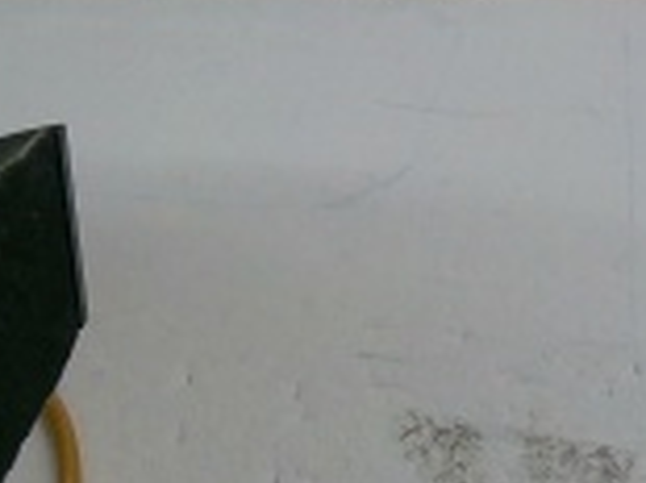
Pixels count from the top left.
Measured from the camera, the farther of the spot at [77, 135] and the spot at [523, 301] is the spot at [77, 135].
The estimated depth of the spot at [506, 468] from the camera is 20.1 cm.
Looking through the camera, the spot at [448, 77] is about 36.6 cm away.
